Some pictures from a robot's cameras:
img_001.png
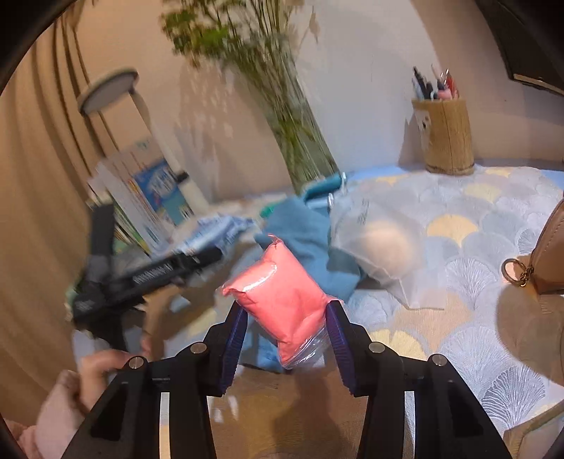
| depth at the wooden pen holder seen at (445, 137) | 0.206 metres |
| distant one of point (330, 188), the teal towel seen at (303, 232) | Point (330, 188) |
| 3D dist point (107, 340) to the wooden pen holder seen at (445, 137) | 0.438 metres |
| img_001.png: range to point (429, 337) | 0.112 metres |
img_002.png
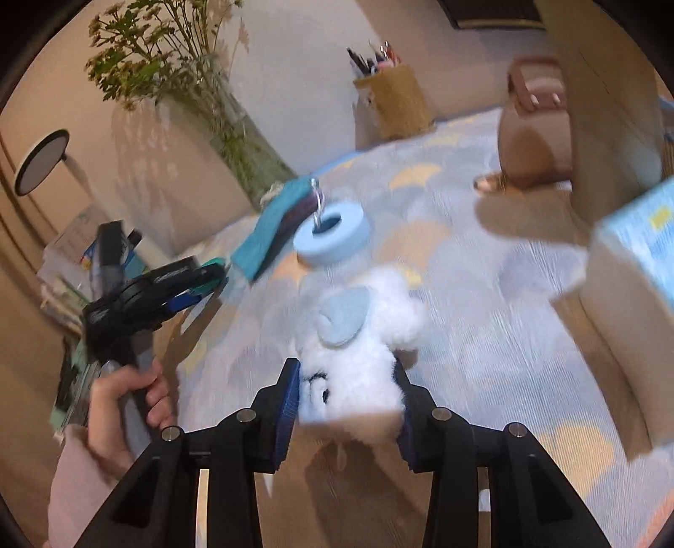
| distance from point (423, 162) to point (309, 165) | 0.245 metres |
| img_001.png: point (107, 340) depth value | 0.122 metres |
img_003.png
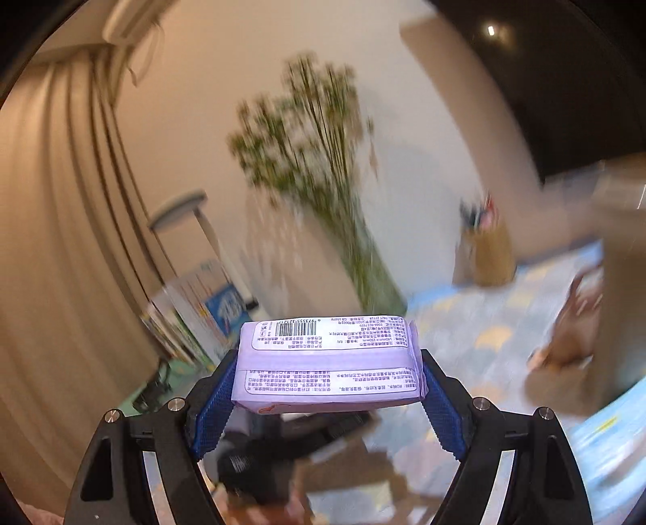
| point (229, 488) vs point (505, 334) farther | Point (505, 334) |
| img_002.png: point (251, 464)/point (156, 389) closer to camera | Point (251, 464) |
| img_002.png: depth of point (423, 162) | 0.242 metres |
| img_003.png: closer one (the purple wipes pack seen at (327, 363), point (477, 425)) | Point (477, 425) |
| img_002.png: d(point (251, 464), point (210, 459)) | 0.013 metres |
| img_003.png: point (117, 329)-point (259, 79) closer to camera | Point (259, 79) |
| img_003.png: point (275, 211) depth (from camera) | 0.568 metres |
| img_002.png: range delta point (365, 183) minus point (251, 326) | 0.065 metres |
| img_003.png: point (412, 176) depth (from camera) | 0.429 metres |
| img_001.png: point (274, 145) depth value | 0.413 metres |
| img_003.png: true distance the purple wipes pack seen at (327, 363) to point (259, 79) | 0.638 metres |
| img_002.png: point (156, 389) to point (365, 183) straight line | 0.293 metres |
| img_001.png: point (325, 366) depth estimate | 0.132 metres |
